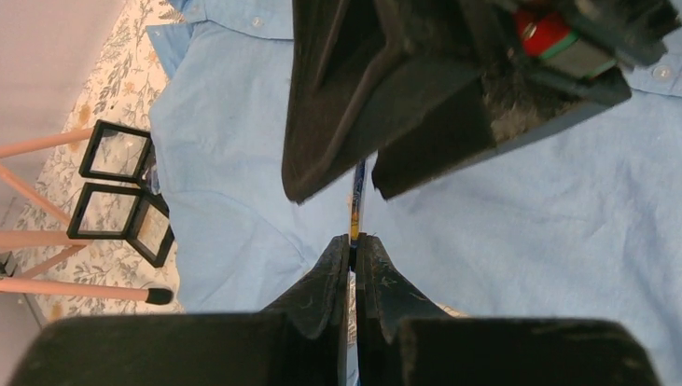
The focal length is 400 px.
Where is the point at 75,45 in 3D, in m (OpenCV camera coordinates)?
(-0.380, -0.212, 0.593)

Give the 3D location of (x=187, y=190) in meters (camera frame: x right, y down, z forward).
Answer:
(-0.169, -0.002, 0.451)

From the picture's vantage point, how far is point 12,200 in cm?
69.1

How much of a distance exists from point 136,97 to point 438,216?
446 mm

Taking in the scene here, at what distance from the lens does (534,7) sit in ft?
0.223

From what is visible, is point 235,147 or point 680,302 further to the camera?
point 235,147

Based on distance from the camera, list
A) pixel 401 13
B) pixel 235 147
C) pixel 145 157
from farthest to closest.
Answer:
pixel 145 157 → pixel 235 147 → pixel 401 13

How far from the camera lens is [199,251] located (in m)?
0.466

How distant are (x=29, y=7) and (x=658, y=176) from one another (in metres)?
0.707

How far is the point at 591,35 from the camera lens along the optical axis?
7.1 centimetres

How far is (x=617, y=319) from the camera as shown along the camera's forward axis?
251 mm

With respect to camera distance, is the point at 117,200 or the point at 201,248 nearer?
the point at 201,248

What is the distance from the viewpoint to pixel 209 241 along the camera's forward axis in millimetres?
456

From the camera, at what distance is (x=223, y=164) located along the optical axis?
427mm

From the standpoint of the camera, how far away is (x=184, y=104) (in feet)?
1.374

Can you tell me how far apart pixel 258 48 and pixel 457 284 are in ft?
0.980

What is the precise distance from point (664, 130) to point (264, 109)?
33.8cm

